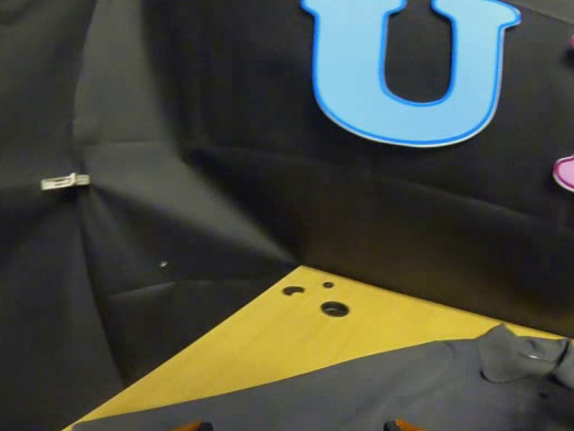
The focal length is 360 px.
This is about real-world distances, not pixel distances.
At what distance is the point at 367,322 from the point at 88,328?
0.591m

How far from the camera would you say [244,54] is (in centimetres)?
60.2

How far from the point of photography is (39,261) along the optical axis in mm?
586

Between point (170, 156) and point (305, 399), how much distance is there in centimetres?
61.8

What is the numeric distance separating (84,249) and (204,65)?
1.614ft

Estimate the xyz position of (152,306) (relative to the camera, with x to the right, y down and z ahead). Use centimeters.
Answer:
(-31.3, 22.8, 74.8)

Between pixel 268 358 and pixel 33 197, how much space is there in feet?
1.871

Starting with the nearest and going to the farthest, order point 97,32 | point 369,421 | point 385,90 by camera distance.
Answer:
1. point 369,421
2. point 385,90
3. point 97,32

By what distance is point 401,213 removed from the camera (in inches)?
23.64

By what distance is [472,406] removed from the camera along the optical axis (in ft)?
1.200

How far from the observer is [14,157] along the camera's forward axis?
20.97 inches

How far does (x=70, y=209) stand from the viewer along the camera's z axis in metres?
0.636

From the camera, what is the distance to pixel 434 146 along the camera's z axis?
1.651 feet

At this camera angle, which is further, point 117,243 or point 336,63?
point 117,243

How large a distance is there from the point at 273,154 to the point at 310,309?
0.341 meters

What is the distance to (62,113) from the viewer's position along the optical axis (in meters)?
0.594

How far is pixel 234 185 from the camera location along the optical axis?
0.753 m

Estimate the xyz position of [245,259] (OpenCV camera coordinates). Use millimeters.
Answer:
(-95, 111, 791)

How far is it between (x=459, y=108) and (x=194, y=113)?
1.688ft

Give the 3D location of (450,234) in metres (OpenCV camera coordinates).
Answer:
(0.284, 0.030, 0.568)

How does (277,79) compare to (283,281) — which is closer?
(277,79)

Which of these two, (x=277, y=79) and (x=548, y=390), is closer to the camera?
(x=548, y=390)

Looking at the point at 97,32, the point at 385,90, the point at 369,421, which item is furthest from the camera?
the point at 97,32
